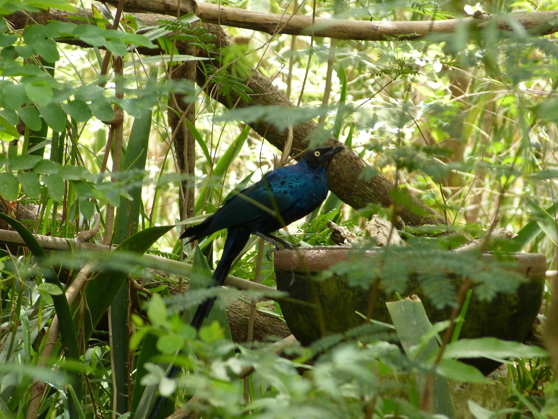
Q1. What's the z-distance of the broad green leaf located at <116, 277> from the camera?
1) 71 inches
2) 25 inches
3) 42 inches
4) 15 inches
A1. 3)

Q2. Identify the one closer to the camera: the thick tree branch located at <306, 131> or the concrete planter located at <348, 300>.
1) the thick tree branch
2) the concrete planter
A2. 2)

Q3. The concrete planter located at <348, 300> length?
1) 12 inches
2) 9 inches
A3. 1)

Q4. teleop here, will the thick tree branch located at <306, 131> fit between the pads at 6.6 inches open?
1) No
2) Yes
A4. 2)

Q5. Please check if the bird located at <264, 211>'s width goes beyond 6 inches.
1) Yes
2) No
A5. 2)

